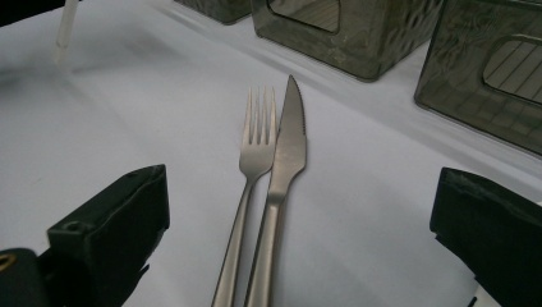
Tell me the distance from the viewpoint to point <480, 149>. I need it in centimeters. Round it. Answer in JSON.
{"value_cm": 17}
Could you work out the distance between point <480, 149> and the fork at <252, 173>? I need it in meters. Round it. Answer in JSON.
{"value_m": 0.14}
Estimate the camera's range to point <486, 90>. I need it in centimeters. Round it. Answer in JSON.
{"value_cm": 16}
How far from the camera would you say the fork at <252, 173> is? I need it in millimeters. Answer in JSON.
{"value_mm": 176}
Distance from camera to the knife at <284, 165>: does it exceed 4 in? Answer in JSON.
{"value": true}
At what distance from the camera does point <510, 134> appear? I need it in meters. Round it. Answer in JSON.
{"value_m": 0.16}
